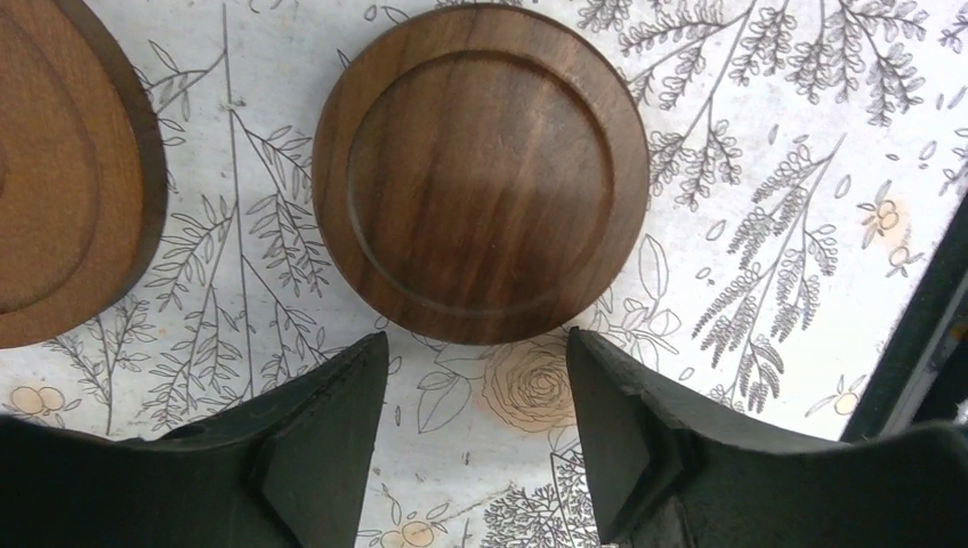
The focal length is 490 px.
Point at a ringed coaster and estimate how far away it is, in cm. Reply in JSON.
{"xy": [482, 148], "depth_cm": 12.6}
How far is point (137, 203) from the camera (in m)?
0.124
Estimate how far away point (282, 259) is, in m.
0.141
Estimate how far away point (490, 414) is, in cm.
16.2
